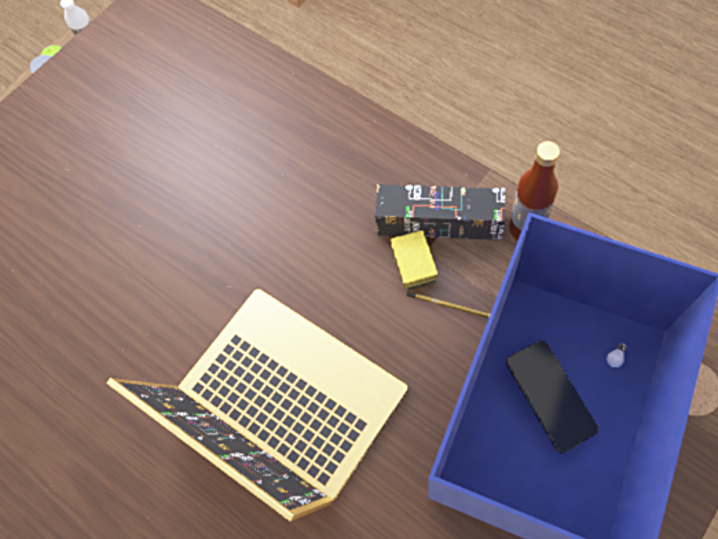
[request] Is the gap between the camera and the phone at (552, 396) smaller than 430 mm? (Y/N)
[reply] N
[request] If you measured straight from the sponge at (414, 260) to the laptop at (277, 406) with a ruler, what would you get?
[reply] About 320 mm apart.
[request] What distance separates the bottle at (535, 189) from the camera?
[reply] It's roughly 1010 mm from the lens.
[request] please estimate depth for the sponge at (414, 260)
[reply] Approximately 1125 mm.
[request] How far back from the lens is the spot at (700, 260)?
[reply] The depth is 2052 mm.
[request] So how far away from us is the laptop at (277, 406) in this picture?
[reply] Maybe 1065 mm.
[request] is the spot at (531, 125) more distant from the lens than the spot at (263, 308)
(Y/N)
[reply] Y
[request] What's the z-distance of the spot at (612, 228) from the camera?
[reply] The camera is 2122 mm from the spot at (612, 228).
